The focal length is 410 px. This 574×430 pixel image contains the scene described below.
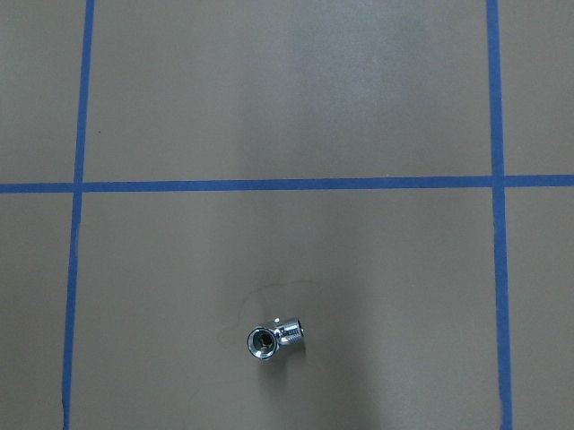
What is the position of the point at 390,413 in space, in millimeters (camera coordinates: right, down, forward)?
(90, 175, 360)

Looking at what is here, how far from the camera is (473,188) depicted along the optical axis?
0.364m

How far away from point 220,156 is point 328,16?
17.0cm

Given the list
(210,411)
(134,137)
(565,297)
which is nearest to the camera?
(565,297)

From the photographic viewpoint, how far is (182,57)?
416mm

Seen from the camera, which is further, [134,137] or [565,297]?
[134,137]

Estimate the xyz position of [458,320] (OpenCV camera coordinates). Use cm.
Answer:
(14.8, 9.3, 35.8)

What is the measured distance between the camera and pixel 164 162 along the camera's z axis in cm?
41.1

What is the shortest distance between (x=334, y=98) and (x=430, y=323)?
0.726 feet

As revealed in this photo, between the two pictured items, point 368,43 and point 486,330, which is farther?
point 368,43

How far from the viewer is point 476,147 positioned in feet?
1.201

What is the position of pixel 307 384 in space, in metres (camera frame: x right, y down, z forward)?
(0.018, 0.155, 0.373)

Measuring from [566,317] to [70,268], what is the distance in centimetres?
46.0

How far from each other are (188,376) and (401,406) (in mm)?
195

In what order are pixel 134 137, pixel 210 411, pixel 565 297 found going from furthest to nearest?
pixel 134 137, pixel 210 411, pixel 565 297

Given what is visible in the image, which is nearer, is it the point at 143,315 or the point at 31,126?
the point at 143,315

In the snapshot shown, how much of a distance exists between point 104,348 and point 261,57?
1.062 feet

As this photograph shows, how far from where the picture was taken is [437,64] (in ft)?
1.235

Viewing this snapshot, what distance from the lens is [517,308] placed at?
351 millimetres

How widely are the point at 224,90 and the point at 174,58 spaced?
0.210 feet

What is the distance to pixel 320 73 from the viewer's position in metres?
0.393

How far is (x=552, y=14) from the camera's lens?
1.194ft

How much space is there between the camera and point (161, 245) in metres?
0.405
